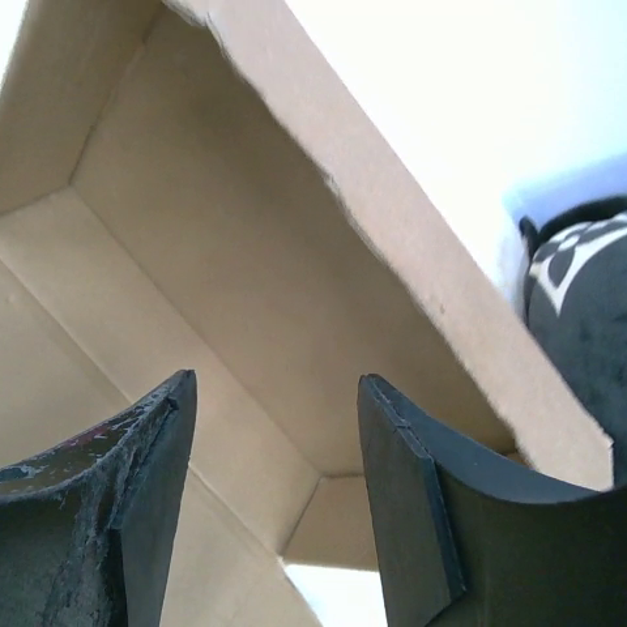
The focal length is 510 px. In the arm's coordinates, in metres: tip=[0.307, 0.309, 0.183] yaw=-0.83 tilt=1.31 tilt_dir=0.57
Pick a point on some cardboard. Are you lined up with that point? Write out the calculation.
Cardboard: pixel (190, 203)
Where the gripper would land if lowered straight down: (115, 449)
Offset right in the image: about 0.002 m
Offset up in the image: about 0.112 m
Image right, in the arm's axes = (cos(yaw), sin(yaw)) = (cos(-0.83), sin(-0.83)) = (0.675, -0.738)
Image up, in the arm's axes = (-sin(yaw), cos(yaw)) = (0.738, 0.675)
Move = offset right * image right + offset up * image up = 0.002 * (0.675, -0.738) + 0.112 * (0.738, 0.675) = (0.084, 0.074) m
Target = tip + move = (0.307, 0.309) + (0.084, 0.074) = (0.391, 0.383) m
Distance to move = sqrt(0.084^2 + 0.074^2) = 0.112 m
Lined up (within 0.02 m)? 0.112 >= 0.02, so no
